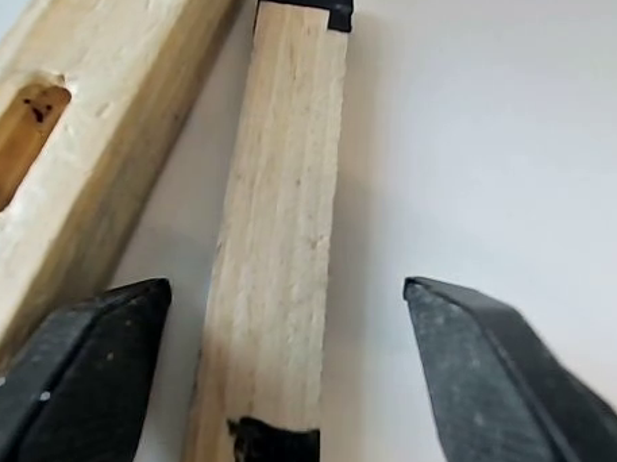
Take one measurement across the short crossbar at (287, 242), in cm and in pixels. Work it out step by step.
True size ~ 2.6 cm
Endpoints: (218, 235), (330, 247)
Size in the image = sqrt((330 - 218)**2 + (247 - 235)**2) = 113 px
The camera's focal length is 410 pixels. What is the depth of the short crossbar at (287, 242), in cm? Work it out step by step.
Distance from the camera = focal length * true size / size in the image = 410 * 2.6 / 113 = 9.4 cm
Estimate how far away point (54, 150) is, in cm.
8.2
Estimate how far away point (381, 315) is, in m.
0.104
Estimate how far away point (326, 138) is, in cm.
10.5
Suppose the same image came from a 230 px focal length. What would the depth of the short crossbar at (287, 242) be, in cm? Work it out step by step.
Distance from the camera = focal length * true size / size in the image = 230 * 2.6 / 113 = 5.3 cm
